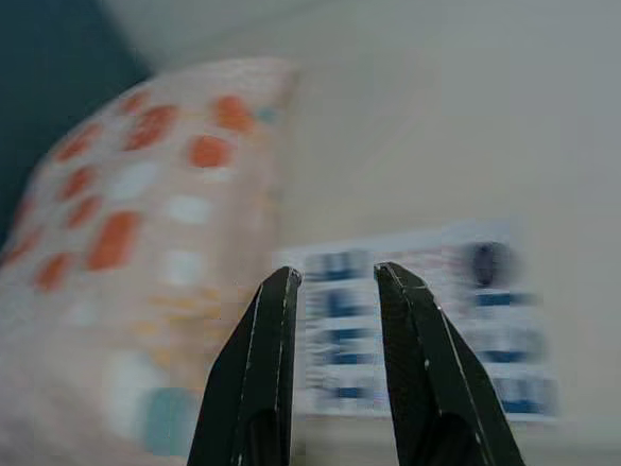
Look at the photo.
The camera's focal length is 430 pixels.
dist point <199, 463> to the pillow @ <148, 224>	0.378 m
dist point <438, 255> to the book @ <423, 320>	0.258 m
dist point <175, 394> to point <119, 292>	0.102 m
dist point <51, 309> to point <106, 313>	0.062 m
